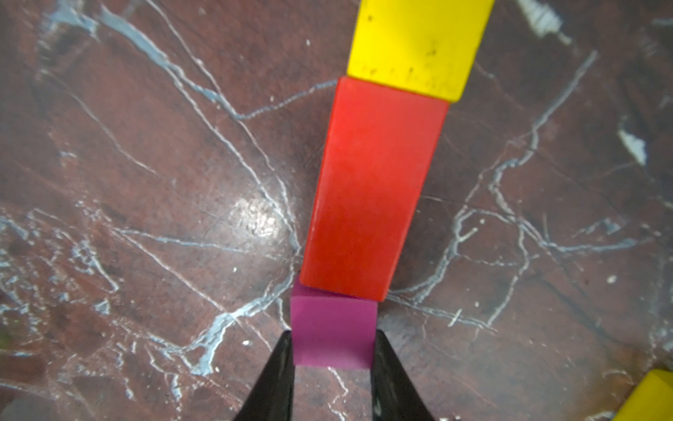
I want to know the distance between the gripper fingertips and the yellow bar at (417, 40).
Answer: 9.8cm
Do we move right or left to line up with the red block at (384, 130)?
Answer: Right
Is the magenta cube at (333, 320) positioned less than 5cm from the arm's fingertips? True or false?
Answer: True
